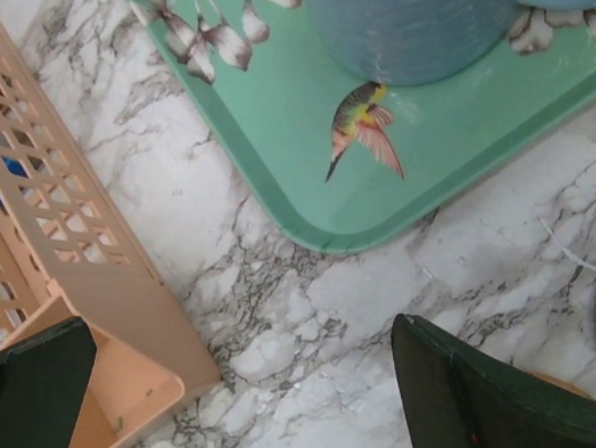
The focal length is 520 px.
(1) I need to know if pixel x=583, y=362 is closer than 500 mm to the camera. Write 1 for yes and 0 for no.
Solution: 1
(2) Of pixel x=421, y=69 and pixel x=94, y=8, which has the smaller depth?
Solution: pixel x=421, y=69
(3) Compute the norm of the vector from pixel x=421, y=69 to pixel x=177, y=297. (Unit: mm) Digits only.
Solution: 179
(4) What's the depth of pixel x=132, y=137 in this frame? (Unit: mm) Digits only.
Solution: 322
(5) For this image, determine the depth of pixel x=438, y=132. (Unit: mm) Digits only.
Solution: 262
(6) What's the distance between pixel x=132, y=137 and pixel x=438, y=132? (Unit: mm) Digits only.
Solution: 182
